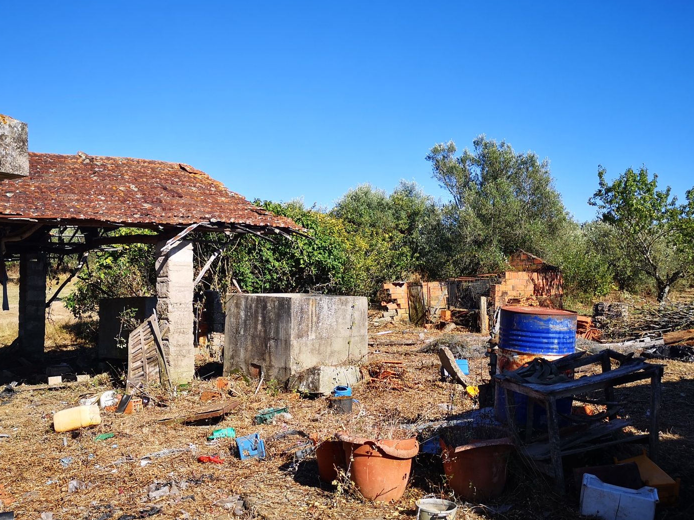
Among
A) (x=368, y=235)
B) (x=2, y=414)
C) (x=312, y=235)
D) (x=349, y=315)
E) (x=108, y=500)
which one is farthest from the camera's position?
(x=368, y=235)

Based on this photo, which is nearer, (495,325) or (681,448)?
(681,448)

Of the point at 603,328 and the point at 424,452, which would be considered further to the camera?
the point at 603,328

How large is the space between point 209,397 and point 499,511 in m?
5.13

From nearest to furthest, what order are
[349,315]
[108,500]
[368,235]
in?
1. [108,500]
2. [349,315]
3. [368,235]

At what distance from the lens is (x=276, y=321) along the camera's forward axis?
9.21 meters

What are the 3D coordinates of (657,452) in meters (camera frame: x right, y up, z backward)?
(2.88, -1.80, -5.37)

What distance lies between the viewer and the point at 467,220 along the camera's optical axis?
77.5 ft

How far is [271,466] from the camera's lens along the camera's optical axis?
595cm

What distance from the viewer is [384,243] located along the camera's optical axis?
63.9 ft

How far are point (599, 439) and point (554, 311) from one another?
4.72 ft

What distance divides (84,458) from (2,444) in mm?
1376

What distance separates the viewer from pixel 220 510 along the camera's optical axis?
15.9ft

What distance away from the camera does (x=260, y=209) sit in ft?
35.4

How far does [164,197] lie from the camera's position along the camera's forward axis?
33.0 feet

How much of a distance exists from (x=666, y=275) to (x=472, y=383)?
13.8m

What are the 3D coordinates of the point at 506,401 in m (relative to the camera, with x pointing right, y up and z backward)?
(1.49, -1.32, -5.35)

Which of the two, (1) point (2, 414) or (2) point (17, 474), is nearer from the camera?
(2) point (17, 474)

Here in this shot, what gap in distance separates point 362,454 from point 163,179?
7.71 meters

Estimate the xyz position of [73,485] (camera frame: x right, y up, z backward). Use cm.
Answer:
(-268, -221, -539)

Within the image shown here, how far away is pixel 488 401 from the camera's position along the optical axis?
23.3ft

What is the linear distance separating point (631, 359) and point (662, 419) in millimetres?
2430

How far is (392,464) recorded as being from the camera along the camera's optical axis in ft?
16.3
